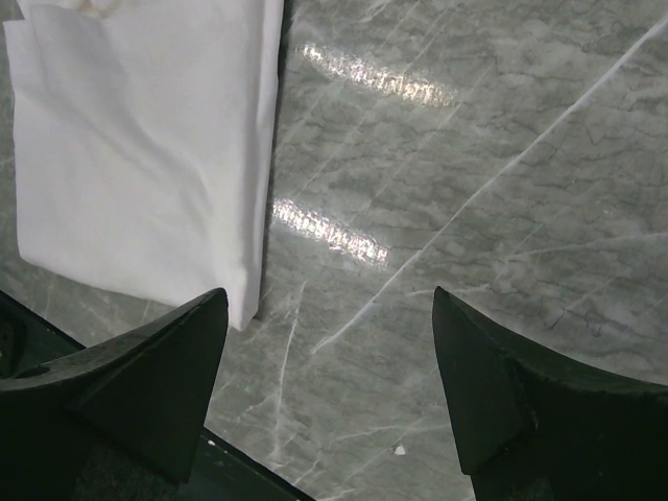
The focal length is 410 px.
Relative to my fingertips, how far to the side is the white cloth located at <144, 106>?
120 millimeters to the left
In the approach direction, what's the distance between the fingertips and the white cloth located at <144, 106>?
149 millimeters
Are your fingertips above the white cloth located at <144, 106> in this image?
no
